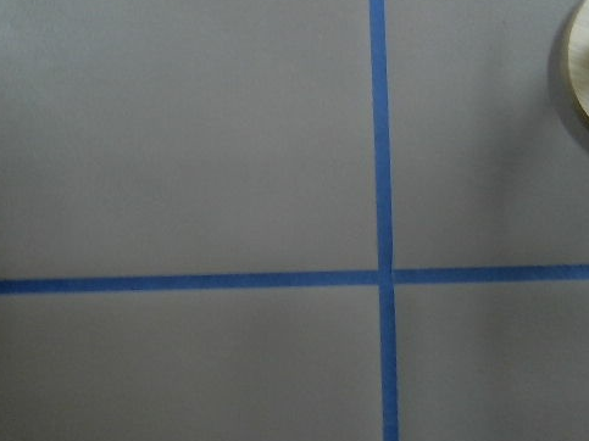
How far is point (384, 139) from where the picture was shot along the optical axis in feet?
1.201

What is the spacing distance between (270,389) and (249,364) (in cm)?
2.0

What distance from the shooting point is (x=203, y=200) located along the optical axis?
364 millimetres

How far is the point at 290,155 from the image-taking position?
0.366 metres

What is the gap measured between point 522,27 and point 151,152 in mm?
251

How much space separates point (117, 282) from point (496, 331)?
0.792ft

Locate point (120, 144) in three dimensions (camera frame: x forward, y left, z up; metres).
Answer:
(0.367, 0.113, 0.049)

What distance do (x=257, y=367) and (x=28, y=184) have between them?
0.190 metres

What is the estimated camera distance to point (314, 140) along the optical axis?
1.202 feet

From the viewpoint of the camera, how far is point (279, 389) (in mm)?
353

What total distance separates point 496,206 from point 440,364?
0.106m

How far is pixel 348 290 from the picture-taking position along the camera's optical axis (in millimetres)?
359

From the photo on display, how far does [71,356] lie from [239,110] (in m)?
0.191

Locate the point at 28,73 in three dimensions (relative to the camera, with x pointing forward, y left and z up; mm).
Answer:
(371, 175, 97)

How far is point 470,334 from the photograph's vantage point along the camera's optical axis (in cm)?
35.6

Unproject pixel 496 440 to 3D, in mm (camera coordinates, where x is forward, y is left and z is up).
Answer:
(350, -125, -136)

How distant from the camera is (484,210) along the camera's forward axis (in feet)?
1.187

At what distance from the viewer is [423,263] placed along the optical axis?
0.360m
